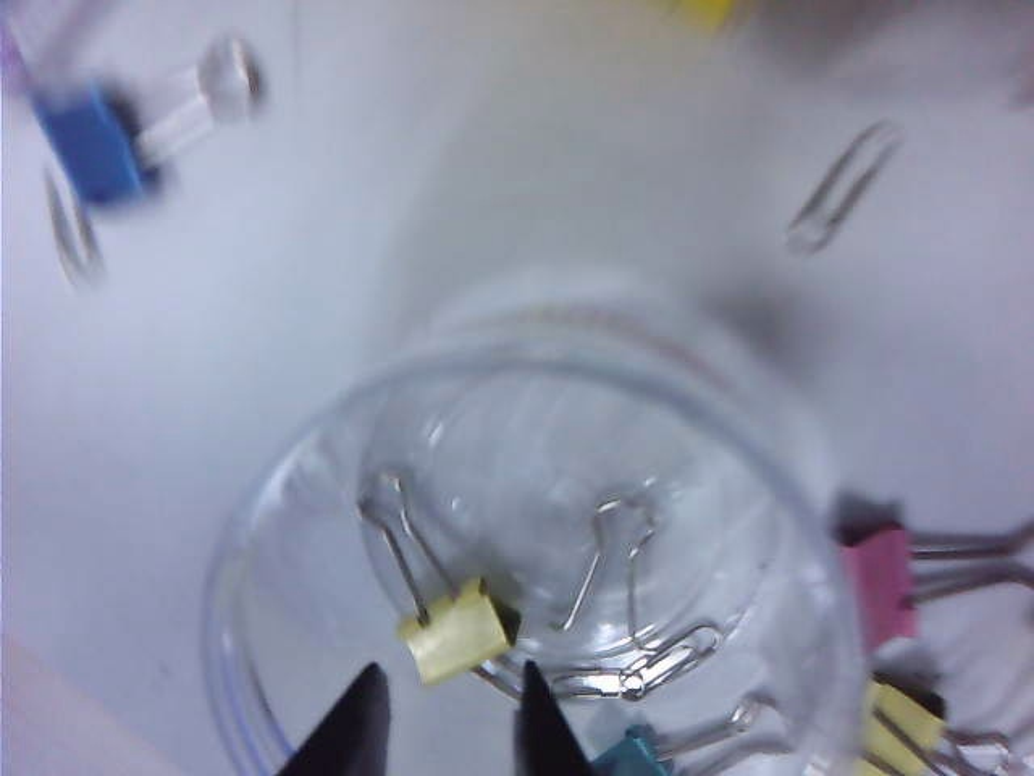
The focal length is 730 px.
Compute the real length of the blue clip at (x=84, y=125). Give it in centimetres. 2.5 cm
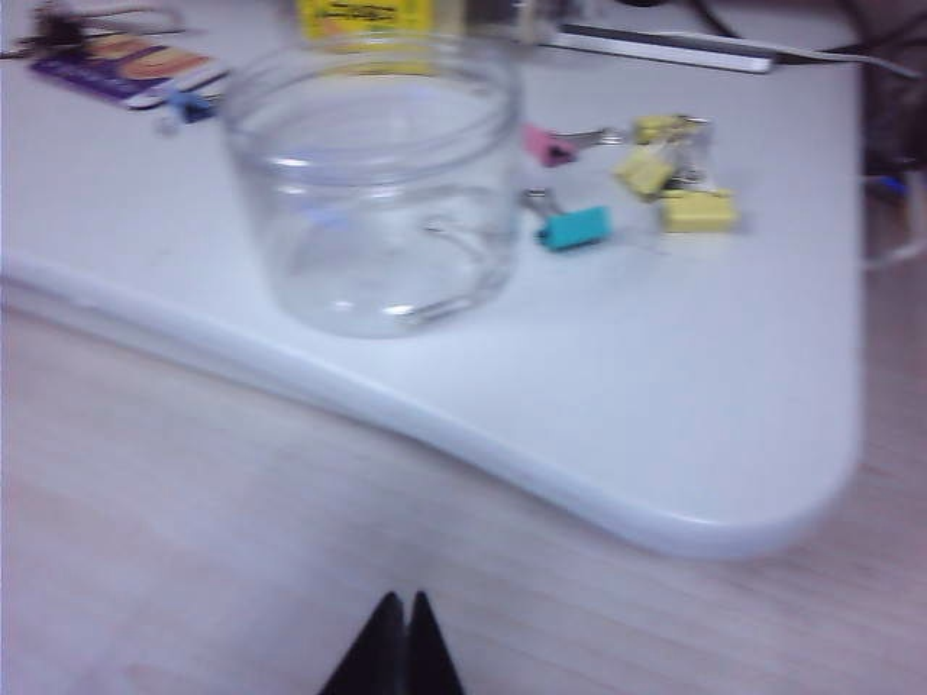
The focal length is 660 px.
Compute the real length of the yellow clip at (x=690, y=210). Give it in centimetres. 2.8 cm
